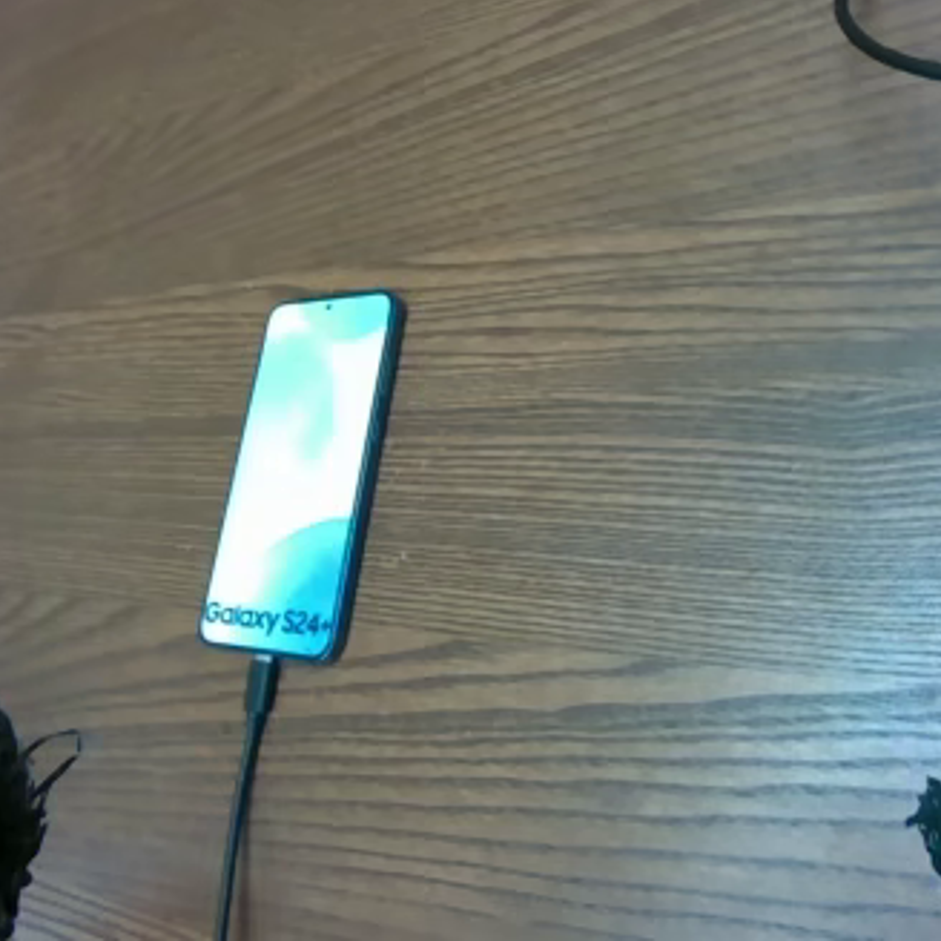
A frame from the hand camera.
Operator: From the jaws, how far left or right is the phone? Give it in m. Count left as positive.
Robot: +0.089
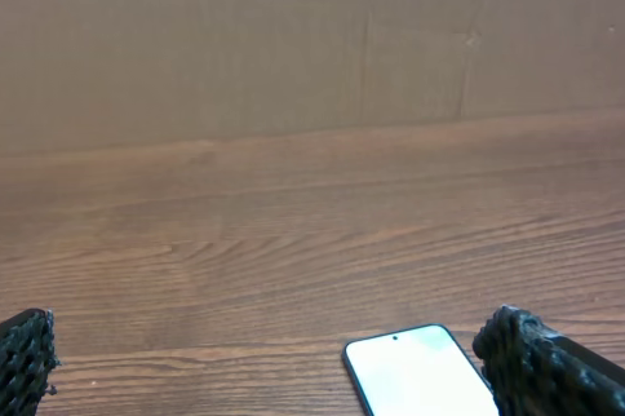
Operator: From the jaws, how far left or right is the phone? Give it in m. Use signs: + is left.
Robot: -0.101
